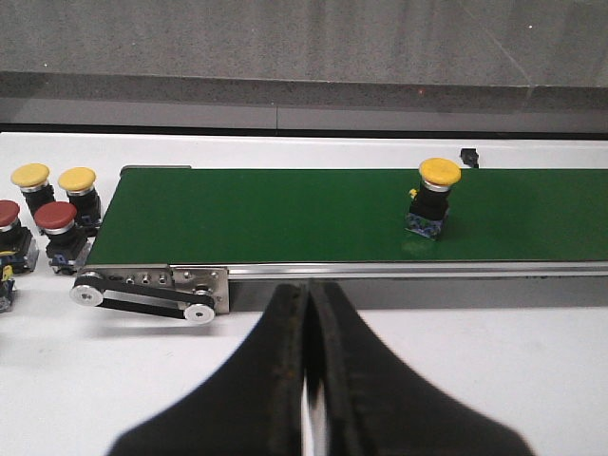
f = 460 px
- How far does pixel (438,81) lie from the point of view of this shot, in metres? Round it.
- 0.67 m
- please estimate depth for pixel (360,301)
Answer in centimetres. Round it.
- 49 cm
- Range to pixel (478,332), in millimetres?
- 468 mm
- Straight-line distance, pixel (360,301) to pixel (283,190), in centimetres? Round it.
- 15 cm
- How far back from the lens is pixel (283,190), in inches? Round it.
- 20 in
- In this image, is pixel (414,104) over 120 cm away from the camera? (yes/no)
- no
